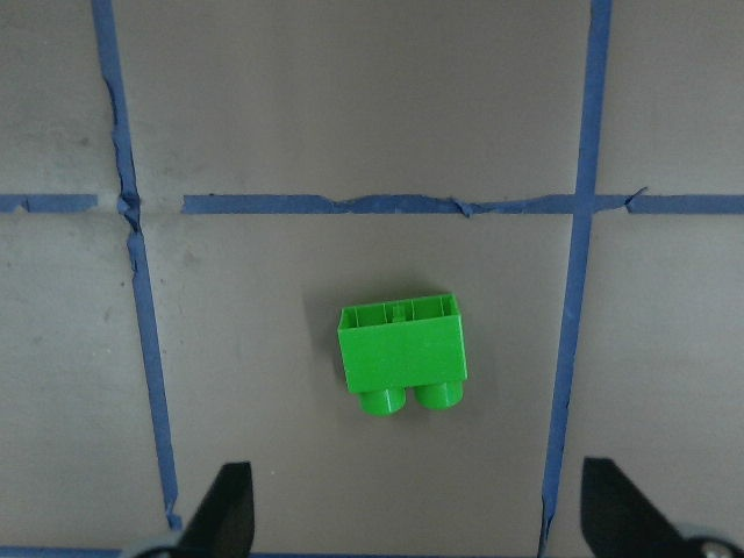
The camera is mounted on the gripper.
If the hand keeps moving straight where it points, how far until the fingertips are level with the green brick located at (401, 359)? 0.117 metres along the approach axis.
